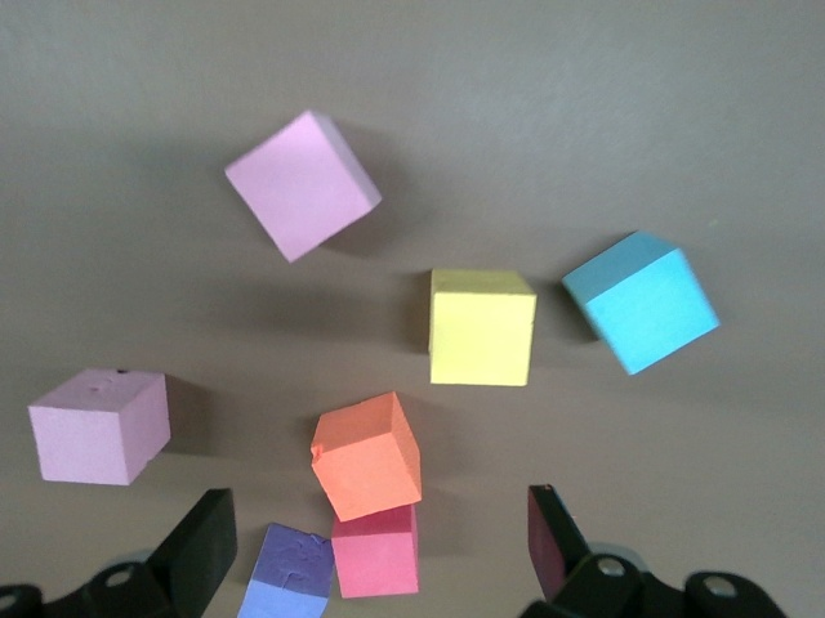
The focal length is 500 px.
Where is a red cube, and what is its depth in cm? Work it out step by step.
Pixel: (374, 551)
Edge pixels: (334, 555), (418, 549)
Span in pixels = √((418 - 334)² + (555 - 549)²) = 84 px
Actual span ≈ 6.3 cm
Distance = focal length · actual span / span in pixels = 500 · 6.3 / 84 = 37.5 cm
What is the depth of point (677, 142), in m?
0.322
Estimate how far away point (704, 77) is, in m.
0.309
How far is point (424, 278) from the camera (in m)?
0.356
